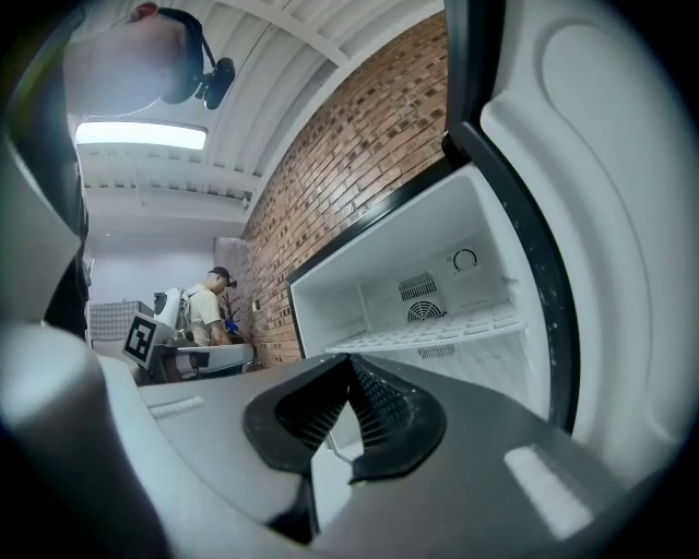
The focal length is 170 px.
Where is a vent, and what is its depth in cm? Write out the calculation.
Pixel: (418, 286)
Opposite edges: (400, 292), (432, 281)
Size in the image = sqrt((432 - 400)**2 + (292 - 281)**2) = 34 px
Real size ~ 8.0 cm
Distance = focal length * real size / size in the image = 170 * 8.0 / 34 = 40.0 cm
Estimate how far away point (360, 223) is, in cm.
21.4
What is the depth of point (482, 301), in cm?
27.2
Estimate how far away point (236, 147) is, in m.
1.234
